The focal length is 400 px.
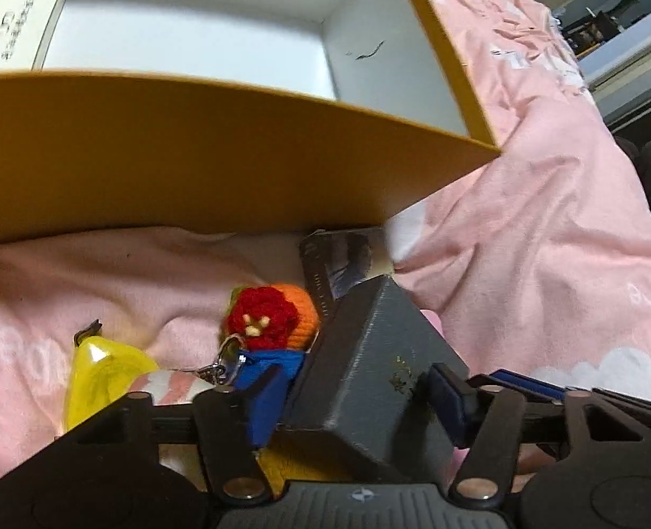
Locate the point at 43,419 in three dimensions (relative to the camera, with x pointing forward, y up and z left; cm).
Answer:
(13.3, -6.7, 12.9)

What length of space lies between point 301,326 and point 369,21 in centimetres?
24.4

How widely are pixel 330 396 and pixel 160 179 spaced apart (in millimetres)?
103

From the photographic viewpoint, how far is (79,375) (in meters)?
0.143

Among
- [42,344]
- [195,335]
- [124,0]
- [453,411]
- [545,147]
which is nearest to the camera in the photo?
[453,411]

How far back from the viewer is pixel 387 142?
6.32 inches

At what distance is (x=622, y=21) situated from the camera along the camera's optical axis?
2708mm

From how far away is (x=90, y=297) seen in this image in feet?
0.525

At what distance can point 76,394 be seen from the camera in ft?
0.459

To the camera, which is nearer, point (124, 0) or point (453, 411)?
point (453, 411)

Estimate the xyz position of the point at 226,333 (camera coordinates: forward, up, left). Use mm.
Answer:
(194, -34, 51)

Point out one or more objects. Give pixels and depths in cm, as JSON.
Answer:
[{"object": "orange box", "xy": [201, 157], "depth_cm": 13.7}]

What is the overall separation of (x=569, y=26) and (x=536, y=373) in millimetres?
4770

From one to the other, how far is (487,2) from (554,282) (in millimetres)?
734

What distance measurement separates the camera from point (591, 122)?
31.6 centimetres

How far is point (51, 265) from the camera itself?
0.495 ft

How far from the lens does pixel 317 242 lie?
23.9 cm

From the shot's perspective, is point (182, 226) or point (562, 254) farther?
point (562, 254)
